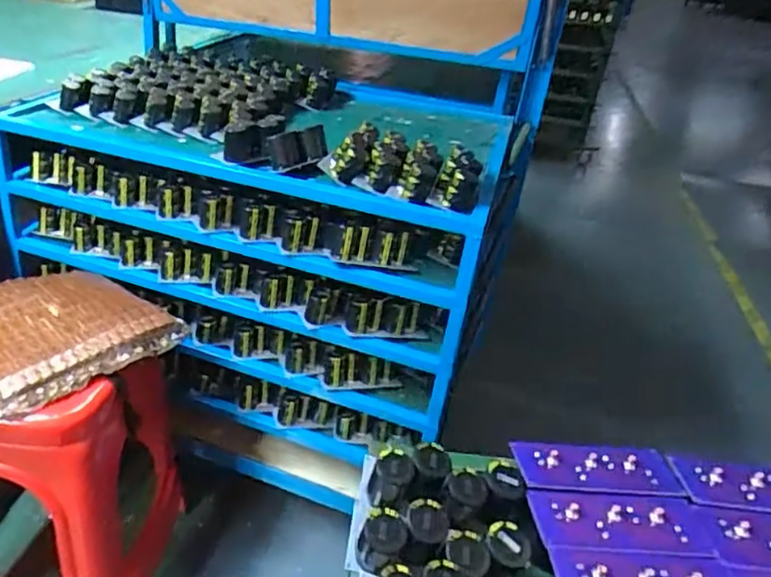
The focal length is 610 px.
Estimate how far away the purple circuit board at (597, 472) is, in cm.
55.3
